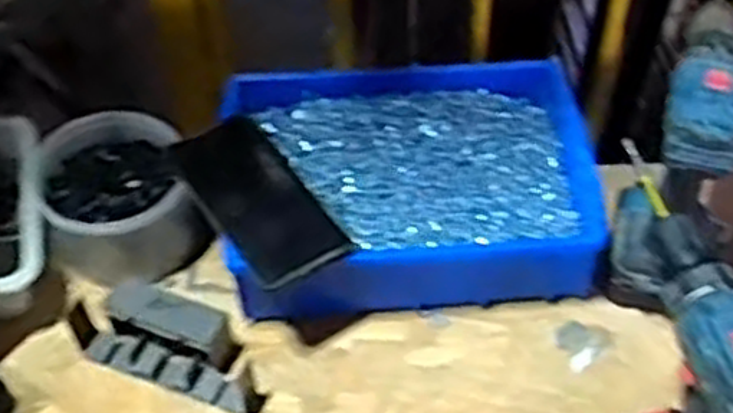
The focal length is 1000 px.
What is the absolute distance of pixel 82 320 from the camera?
2.591ft

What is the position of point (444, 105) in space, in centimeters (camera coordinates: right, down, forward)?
(7.0, -8.7, 87.8)

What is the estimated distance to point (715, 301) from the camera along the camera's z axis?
56.8 cm

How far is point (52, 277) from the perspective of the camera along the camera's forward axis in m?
0.831

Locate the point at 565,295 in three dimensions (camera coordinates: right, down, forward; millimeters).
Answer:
(165, 74, 814)

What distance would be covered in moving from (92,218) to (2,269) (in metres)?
0.078

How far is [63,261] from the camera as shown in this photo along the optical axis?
0.846m

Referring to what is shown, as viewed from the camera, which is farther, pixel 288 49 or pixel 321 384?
pixel 288 49

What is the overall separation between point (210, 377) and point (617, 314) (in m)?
0.330

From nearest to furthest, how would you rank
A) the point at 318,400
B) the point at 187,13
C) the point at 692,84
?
the point at 692,84 < the point at 318,400 < the point at 187,13

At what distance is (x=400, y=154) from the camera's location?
84.8cm

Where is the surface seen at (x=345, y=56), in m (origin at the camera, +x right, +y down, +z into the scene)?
(-0.019, -0.156, 1.074)

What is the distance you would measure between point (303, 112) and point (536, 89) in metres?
0.202

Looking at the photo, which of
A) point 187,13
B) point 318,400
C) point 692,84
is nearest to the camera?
point 692,84

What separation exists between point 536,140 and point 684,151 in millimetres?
205

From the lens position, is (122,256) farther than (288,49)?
No

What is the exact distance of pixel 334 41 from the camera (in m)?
1.067

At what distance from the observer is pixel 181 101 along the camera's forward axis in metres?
1.045

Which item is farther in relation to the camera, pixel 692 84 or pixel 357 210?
pixel 357 210

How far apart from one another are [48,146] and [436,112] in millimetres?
316

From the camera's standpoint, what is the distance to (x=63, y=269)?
848 millimetres

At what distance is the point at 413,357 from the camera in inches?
31.03

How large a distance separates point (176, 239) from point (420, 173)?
0.675ft
